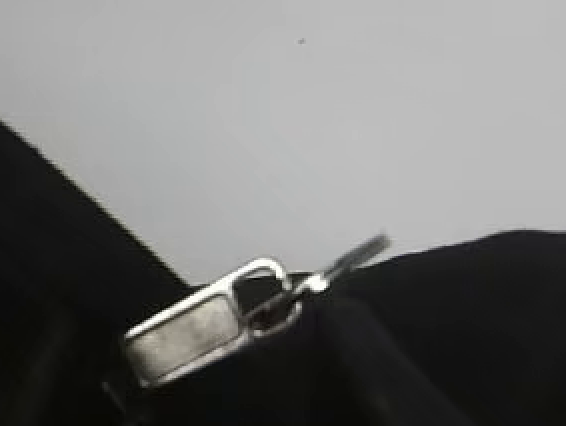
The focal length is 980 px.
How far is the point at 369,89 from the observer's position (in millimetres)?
317

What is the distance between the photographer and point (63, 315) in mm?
112

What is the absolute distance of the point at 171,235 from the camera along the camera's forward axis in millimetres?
291

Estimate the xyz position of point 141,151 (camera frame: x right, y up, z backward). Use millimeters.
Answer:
(-43, 19, -295)

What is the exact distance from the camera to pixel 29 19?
0.297 metres

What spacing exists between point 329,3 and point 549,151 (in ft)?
0.283

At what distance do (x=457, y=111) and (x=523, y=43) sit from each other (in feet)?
0.116

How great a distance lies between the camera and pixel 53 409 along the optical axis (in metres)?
0.097

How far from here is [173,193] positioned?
0.294 m

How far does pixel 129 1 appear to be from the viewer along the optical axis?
30.5 cm

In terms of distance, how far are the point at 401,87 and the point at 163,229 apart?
0.300ft

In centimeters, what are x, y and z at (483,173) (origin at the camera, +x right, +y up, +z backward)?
(6.4, 1.3, -32.0)

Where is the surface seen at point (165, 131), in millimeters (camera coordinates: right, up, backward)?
(-36, 25, -298)

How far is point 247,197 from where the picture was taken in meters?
0.300

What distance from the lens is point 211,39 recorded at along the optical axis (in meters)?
0.309
